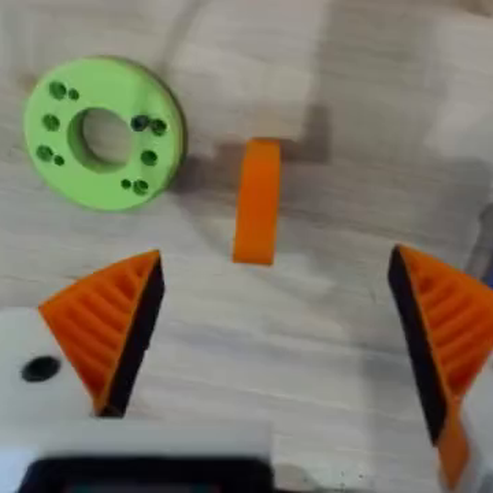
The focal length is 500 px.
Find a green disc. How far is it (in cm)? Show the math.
Location: (107, 84)
Opposite edges: (25, 134), (184, 134)
Apparent size = 184 - 25 = 159 px
Physical size ≈ 9.0 cm
Depth = focal length × physical size / apparent size = 500 × 9.0 / 159 = 28.3 cm
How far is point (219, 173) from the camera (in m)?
0.313
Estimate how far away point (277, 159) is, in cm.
27.2
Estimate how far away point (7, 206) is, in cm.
32.5
